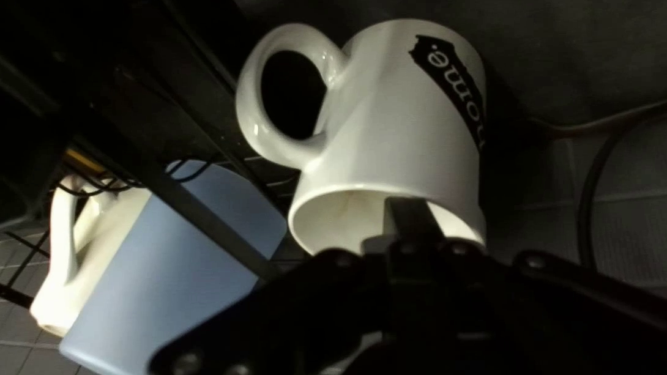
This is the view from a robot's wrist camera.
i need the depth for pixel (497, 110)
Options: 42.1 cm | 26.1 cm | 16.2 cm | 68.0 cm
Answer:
26.1 cm
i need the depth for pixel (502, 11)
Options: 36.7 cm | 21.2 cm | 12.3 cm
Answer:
21.2 cm
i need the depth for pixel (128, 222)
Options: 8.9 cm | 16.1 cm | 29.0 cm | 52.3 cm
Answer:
29.0 cm
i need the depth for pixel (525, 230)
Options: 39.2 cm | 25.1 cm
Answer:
25.1 cm
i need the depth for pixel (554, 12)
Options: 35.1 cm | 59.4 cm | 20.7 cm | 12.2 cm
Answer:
20.7 cm
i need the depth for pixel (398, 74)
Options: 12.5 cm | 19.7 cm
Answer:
19.7 cm
